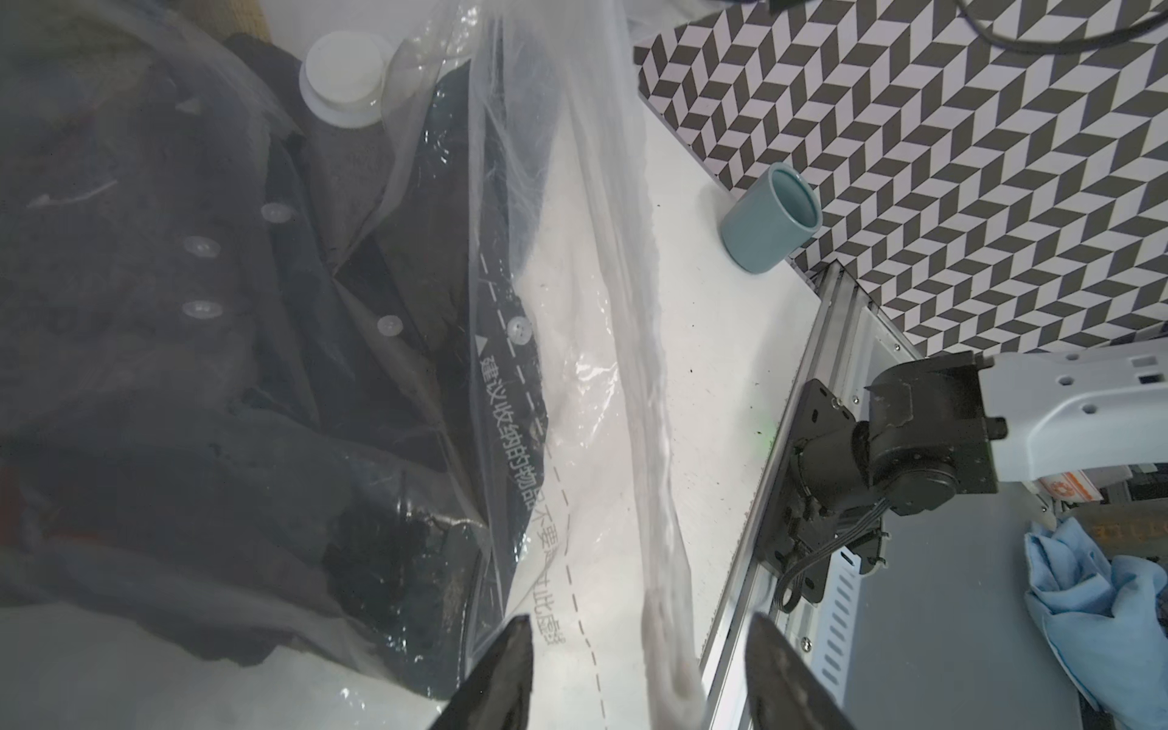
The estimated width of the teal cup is 0.07 m.
